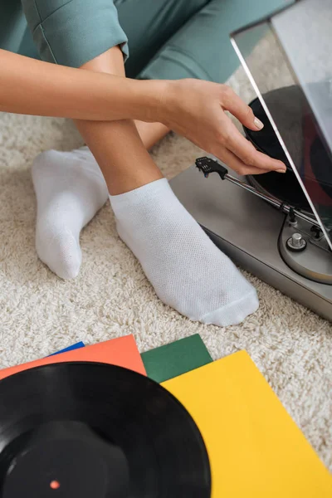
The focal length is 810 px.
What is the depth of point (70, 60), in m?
1.014
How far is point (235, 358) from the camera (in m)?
0.917
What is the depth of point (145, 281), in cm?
102.8
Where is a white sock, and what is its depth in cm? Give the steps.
Position in the image: (181, 256)
Endpoints: (124, 193), (239, 321)
Apparent size = √((239 - 124)² + (321 - 193)²) = 172 px
Real size ≈ 21.0 cm
Depth = focal length · real size / apparent size = 810 · 21.0 / 172 = 98.9 cm
